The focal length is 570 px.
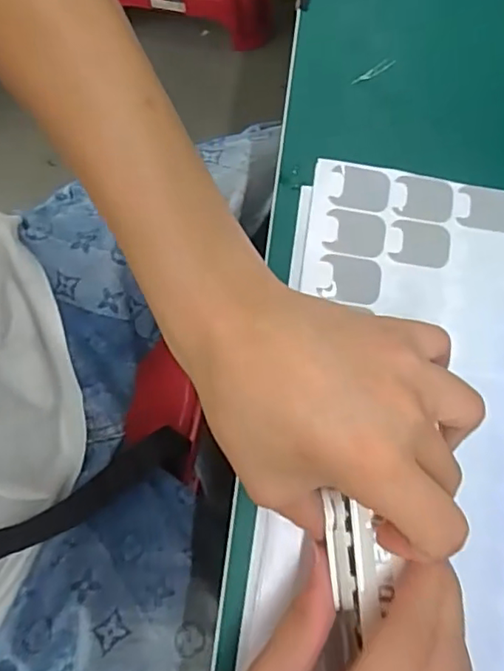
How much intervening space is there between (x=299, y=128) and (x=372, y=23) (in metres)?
0.087

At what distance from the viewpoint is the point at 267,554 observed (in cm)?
30.3

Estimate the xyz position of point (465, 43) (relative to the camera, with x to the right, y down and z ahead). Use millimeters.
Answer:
(134, -184, 322)

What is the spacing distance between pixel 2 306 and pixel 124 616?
23.5 centimetres

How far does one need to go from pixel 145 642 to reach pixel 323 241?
31.7 cm

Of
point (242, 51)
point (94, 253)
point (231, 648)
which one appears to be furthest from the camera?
point (242, 51)

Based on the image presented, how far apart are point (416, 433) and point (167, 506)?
334 millimetres

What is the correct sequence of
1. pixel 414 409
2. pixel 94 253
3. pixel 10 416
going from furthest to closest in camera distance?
pixel 94 253 > pixel 10 416 > pixel 414 409

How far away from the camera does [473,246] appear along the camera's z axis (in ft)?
1.008

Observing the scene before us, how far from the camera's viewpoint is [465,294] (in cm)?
30.5

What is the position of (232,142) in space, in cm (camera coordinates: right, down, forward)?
(-1.9, -18.9, 53.5)

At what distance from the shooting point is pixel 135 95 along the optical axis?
0.215 meters

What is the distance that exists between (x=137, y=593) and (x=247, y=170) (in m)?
0.345

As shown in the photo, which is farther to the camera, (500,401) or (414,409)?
(500,401)

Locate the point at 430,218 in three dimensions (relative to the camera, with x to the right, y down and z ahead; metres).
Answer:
(0.102, -0.067, 0.310)

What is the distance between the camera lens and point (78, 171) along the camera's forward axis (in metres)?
0.222

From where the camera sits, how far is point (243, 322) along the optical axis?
8.57 inches

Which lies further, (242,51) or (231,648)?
(242,51)

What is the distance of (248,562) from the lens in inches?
11.91

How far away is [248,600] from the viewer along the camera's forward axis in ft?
0.983

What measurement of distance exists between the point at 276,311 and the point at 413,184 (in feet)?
0.471

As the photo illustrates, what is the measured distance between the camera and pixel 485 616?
293mm
